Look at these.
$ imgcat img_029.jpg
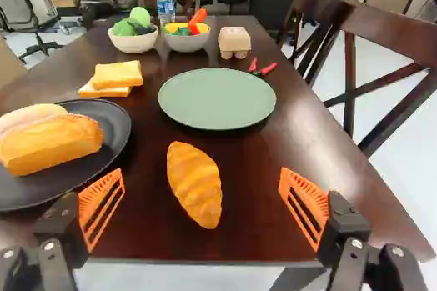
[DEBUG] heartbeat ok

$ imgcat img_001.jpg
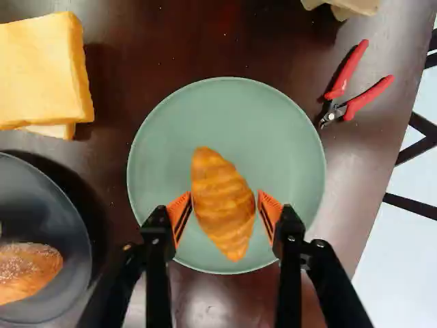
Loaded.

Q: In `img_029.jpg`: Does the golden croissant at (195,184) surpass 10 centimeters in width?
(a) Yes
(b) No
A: (b)
